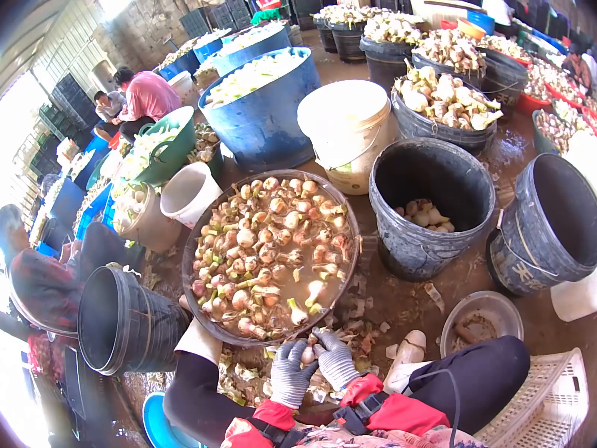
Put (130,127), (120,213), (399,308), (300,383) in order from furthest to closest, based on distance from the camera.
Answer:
1. (130,127)
2. (120,213)
3. (399,308)
4. (300,383)

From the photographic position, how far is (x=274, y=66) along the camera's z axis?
94.1 cm

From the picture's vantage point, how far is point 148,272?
3.453ft

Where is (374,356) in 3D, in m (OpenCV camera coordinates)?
(0.237, 0.415, 0.612)

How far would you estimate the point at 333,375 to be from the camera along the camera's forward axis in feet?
1.186

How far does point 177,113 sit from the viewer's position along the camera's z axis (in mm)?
1157

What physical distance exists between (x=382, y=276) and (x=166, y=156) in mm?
1045

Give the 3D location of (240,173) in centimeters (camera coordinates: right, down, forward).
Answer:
(-32.6, -28.5, 124.8)

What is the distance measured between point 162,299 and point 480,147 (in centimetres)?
117.8

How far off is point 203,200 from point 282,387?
0.726 meters

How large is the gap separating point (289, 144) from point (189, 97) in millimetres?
1677

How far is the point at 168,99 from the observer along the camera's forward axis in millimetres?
1516

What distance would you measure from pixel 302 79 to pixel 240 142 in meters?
0.370

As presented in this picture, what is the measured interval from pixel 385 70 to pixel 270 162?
2.774ft

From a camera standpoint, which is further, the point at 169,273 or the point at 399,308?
the point at 169,273

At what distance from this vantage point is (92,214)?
1.334 meters

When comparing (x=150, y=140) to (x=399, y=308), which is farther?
(x=150, y=140)

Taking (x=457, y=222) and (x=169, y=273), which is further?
(x=169, y=273)

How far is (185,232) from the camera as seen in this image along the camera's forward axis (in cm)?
111.1

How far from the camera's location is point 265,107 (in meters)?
0.766

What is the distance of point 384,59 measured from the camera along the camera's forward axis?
95.7cm

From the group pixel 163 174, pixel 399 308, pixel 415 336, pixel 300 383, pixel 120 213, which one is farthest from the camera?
pixel 163 174

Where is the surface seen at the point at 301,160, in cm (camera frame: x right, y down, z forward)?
(1.4, -29.2, 104.1)
